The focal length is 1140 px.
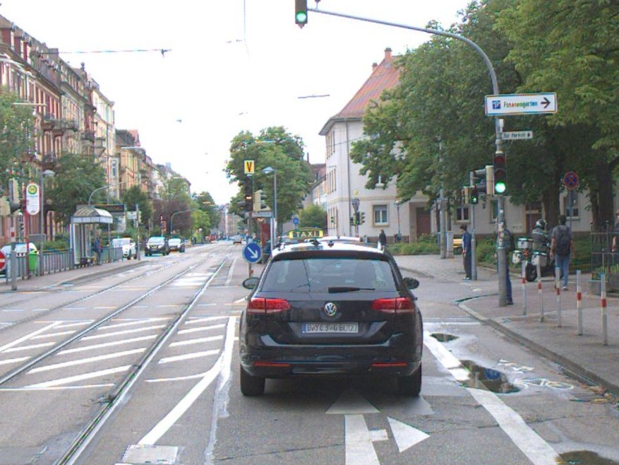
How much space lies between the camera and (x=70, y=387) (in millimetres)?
11978

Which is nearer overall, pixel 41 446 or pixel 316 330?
pixel 41 446

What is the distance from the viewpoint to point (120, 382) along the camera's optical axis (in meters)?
12.3

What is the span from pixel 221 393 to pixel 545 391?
3.31m

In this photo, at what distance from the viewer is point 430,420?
32.0 ft

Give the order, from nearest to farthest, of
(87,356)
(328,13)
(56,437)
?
(56,437), (87,356), (328,13)

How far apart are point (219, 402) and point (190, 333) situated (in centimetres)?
762

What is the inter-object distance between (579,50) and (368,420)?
22533mm

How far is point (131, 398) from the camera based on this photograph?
11086 mm

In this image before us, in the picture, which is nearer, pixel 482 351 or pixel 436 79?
pixel 482 351

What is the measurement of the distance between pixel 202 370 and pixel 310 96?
150 feet

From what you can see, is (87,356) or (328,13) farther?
(328,13)

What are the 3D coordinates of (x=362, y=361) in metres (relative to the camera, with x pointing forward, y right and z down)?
(10.02, 0.47, 1.08)

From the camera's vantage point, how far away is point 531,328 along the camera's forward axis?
1800cm

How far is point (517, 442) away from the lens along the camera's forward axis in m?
8.87

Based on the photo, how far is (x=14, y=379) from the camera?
1287 cm

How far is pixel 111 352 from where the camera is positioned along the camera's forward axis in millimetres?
15673

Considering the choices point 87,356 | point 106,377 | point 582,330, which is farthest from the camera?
point 582,330

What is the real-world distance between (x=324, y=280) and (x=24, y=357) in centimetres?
681

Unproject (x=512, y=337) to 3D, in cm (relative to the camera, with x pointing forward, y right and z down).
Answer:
(1799, 322, 158)

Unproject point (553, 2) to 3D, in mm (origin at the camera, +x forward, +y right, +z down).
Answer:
(32497, 7011, -6272)

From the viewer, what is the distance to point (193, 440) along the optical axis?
8942mm

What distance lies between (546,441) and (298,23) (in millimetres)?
15958
